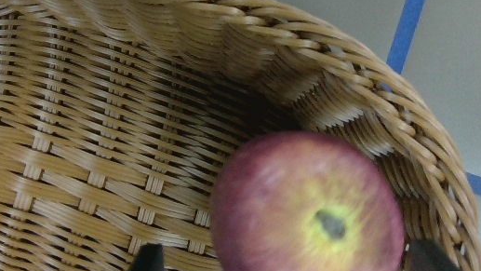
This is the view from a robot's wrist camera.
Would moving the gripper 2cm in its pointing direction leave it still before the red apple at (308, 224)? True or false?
False
